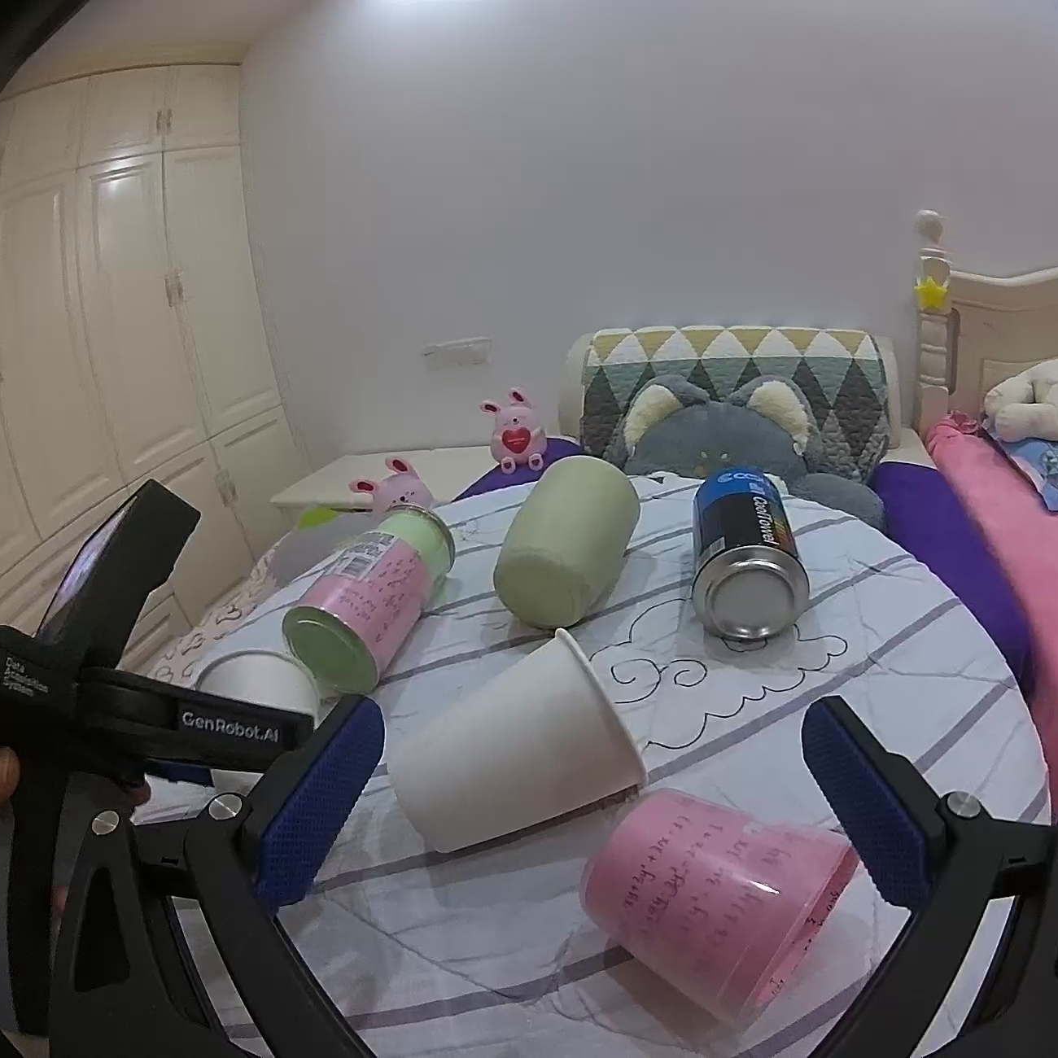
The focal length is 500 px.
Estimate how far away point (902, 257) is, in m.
0.794
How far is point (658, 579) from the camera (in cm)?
33.1
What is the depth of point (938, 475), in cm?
73.2
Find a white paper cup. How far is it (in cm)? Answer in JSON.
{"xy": [538, 744], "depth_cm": 16.4}
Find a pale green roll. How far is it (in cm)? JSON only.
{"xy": [565, 545], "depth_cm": 28.2}
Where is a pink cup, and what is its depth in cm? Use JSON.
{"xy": [714, 898], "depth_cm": 10.4}
